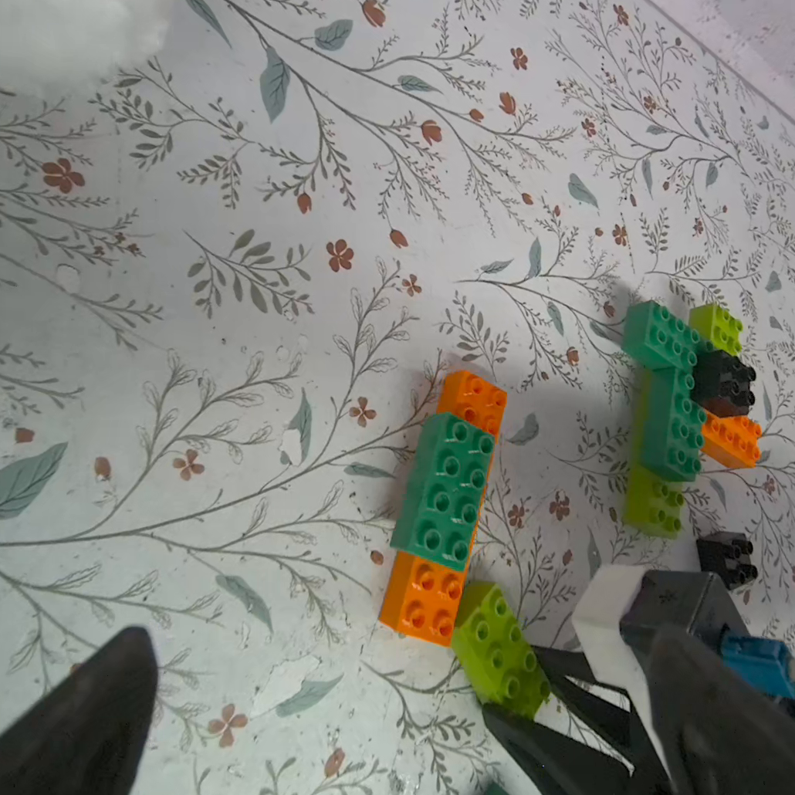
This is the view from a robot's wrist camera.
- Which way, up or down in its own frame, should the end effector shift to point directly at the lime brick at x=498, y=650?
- down
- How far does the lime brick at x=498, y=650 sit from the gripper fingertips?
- approximately 7.5 inches
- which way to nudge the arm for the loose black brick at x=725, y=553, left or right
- right
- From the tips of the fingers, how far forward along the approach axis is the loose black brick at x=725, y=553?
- approximately 8.3 inches
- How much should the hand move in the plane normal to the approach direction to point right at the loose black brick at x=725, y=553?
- right: 9.0 inches, then down: 7.8 inches
